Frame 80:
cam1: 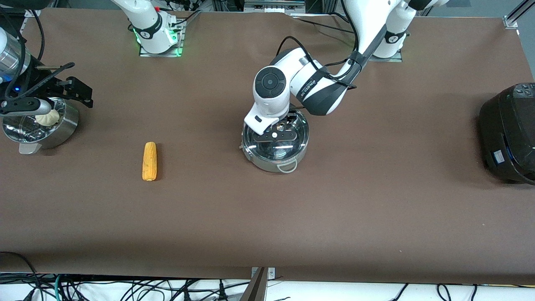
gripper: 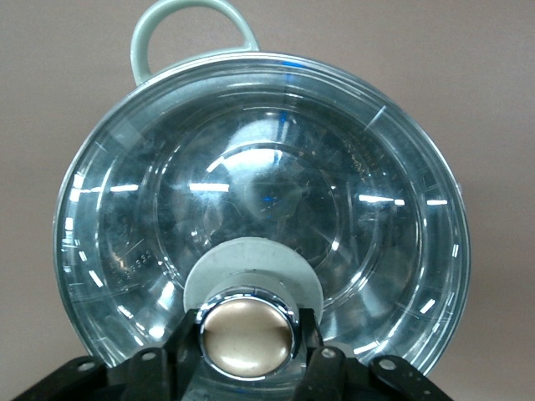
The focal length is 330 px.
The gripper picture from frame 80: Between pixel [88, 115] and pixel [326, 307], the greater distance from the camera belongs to pixel [88, 115].
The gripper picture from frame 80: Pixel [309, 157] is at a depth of 8 in.
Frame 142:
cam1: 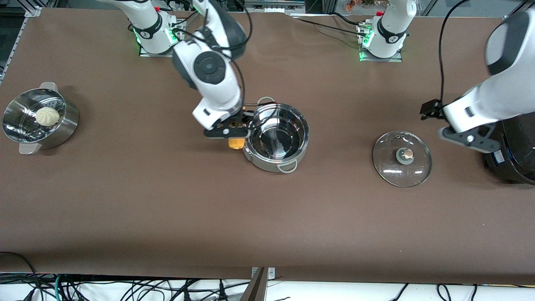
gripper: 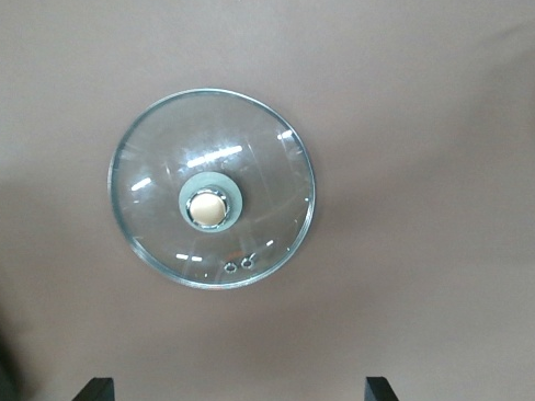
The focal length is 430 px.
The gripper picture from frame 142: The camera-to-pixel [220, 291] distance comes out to 21 in.
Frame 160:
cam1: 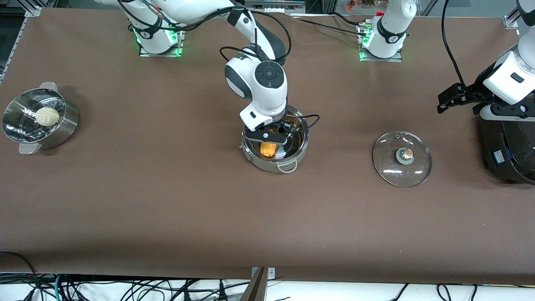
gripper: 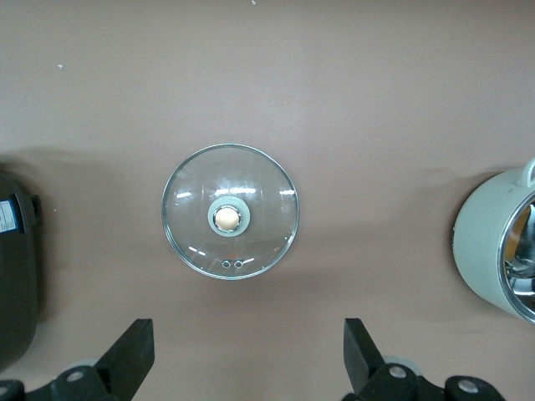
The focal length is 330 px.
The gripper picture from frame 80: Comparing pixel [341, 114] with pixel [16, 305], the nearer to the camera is pixel [341, 114].
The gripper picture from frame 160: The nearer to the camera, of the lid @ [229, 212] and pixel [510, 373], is the lid @ [229, 212].
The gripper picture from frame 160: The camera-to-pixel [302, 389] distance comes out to 24 in.
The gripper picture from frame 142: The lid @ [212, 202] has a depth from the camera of 18 in.
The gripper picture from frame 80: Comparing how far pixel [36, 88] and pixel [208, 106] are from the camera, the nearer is pixel [208, 106].
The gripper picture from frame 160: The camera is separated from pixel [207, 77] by 22 in.
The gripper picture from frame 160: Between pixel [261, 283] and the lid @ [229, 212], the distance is 6 in.
